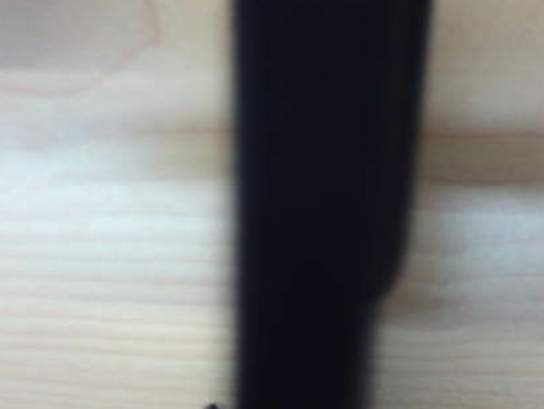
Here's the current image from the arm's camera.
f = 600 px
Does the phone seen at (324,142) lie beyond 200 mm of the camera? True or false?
False.
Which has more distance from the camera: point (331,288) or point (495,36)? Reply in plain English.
Point (331,288) sits farther back.
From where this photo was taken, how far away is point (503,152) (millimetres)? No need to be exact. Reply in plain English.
Estimated at 114 mm.
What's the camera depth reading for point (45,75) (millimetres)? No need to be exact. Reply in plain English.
It's about 122 mm away.
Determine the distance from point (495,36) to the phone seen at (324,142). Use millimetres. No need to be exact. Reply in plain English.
About 37 mm apart.
